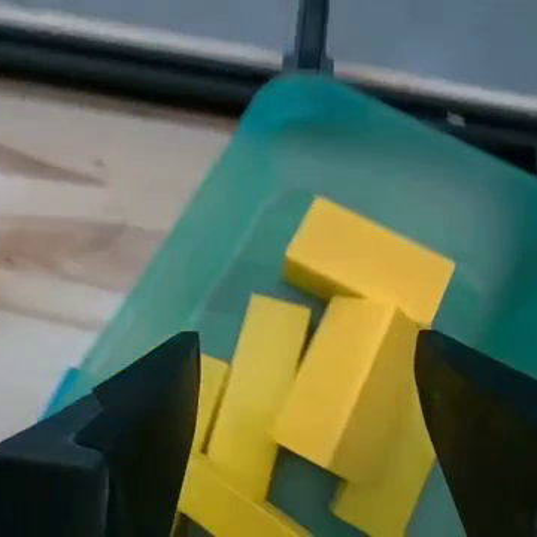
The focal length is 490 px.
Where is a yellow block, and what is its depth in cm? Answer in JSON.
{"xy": [349, 258], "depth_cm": 18.3}
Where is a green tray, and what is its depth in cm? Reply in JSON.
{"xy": [515, 231], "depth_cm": 18.9}
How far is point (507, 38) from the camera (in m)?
0.261
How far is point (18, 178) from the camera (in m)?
0.227
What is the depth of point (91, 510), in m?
0.056
